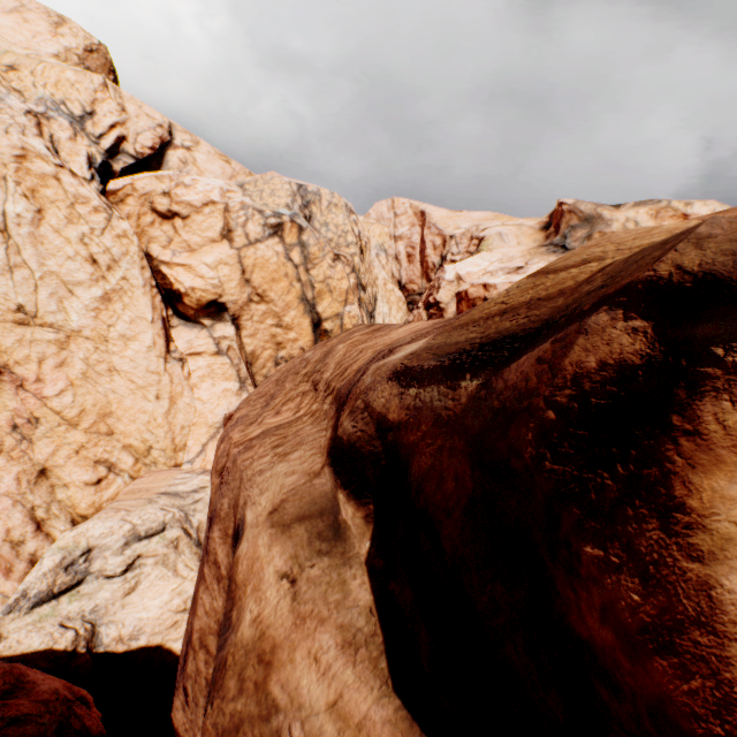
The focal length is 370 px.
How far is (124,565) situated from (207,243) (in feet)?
65.1

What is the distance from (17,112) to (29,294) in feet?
32.6

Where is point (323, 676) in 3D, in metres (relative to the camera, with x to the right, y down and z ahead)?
(-0.34, 2.29, 2.74)

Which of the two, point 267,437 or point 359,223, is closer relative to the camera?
point 267,437

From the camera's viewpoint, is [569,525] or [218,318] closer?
[569,525]

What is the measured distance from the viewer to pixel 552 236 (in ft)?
117

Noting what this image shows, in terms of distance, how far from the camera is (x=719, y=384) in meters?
1.12

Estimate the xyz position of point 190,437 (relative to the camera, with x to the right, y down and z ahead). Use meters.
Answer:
(-10.41, 4.01, 21.56)

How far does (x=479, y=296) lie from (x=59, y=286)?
24.9 metres

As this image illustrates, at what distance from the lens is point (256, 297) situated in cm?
2667

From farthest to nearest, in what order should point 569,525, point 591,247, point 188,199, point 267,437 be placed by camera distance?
point 188,199 → point 267,437 → point 591,247 → point 569,525

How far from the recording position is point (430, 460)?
2816 millimetres

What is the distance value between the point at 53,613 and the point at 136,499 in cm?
425

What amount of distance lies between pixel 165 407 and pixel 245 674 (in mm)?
20383

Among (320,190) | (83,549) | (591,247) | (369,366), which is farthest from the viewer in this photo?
(320,190)

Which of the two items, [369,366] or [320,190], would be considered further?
[320,190]

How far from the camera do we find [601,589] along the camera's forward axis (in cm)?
116

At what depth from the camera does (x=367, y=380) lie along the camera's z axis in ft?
15.1

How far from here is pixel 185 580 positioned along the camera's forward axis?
14.1 meters

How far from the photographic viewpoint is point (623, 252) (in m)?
2.51

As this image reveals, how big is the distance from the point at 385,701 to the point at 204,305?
25318 millimetres

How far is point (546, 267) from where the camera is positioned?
3.34m

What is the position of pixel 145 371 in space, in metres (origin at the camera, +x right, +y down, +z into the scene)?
(-12.29, 0.16, 20.33)
